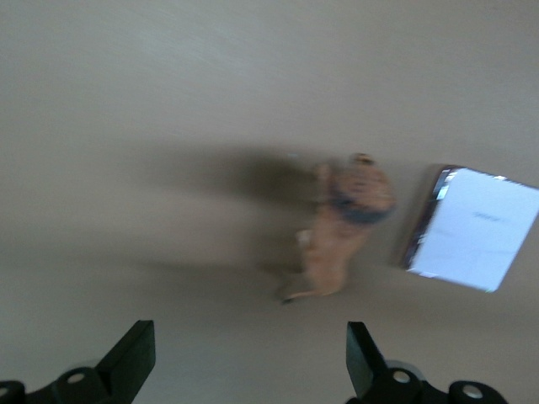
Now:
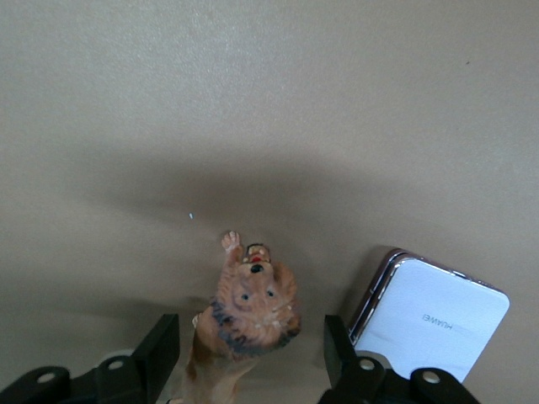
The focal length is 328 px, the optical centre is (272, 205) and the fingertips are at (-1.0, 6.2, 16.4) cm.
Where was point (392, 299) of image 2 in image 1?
[448, 201]
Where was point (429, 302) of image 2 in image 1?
[479, 201]
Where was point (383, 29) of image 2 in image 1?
out of view
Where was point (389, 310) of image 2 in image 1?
[447, 210]
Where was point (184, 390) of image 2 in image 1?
[312, 270]
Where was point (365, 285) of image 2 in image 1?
[424, 197]
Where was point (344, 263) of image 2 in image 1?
[406, 180]
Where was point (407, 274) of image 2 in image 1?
[459, 180]
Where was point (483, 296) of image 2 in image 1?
[523, 194]
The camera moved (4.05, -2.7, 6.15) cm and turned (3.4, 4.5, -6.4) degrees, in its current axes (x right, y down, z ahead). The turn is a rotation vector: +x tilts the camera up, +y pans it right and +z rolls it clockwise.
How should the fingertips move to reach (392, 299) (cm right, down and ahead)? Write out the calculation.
In image 1: (448, 201)
Lens distortion: small
Corrected for the turn = (448, 201) rotated by (-3.4, -4.5, 6.4) degrees = (415, 238)
Disparity in y = 238 - 299 = -61 px
Pixels from centre = 238 - 205 = 33 px
Depth = (focal length * move down - pixels from centre * move ahead) / disparity = (328 * (-2.7) - 33 * 6.15) / (-61) = (-885.6 - 202.95) / (-61) = -1088.55 / (-61) = 17.8 cm
Right of the camera = (x - centre x) * depth / focal length = (392 - 272) * 17.8 / 328 = 6.5 cm
Down from the camera = (y - centre y) * depth / focal length = (299 - 205) * 17.8 / 328 = 5.1 cm
From the fingertips = (right, down, depth) - fingertips = (6.5, 5.1, 17.8) - (-1.0, 6.2, 16.4) = (7.5, -1.1, 1.4) cm
Between the fingers? no
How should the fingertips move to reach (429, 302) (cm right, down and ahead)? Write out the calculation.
In image 1: (479, 201)
Lens distortion: small
Corrected for the turn = (479, 201) rotated by (-3.4, -4.5, 6.4) degrees = (443, 241)
Disparity in y = 241 - 302 = -61 px
Pixels from centre = 241 - 205 = 36 px
Depth = (focal length * move down - pixels from centre * move ahead) / disparity = (328 * (-2.7) - 36 * 6.15) / (-61) = (-885.6 - 221.4) / (-61) = -1107 / (-61) = 18.1 cm
Right of the camera = (x - centre x) * depth / focal length = (429 - 272) * 18.1 / 328 = 8.7 cm
Down from the camera = (y - centre y) * depth / focal length = (302 - 205) * 18.1 / 328 = 5.4 cm
From the fingertips = (right, down, depth) - fingertips = (8.7, 5.4, 18.1) - (-1.0, 6.2, 16.4) = (9.7, -0.8, 1.7) cm
Between the fingers? no
